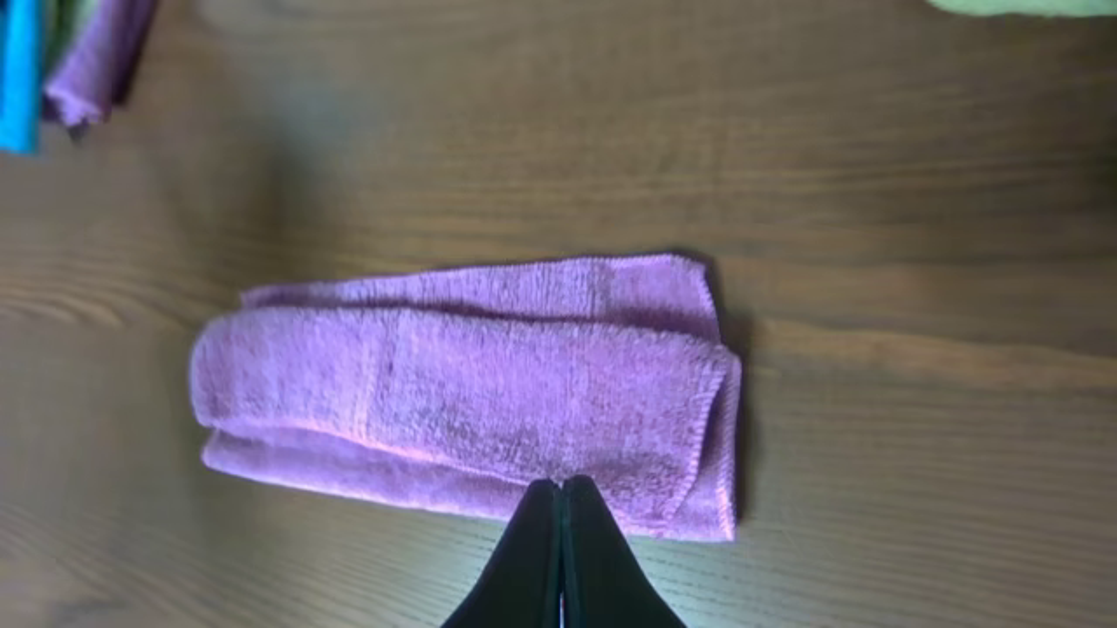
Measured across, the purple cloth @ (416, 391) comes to 12.2 cm.
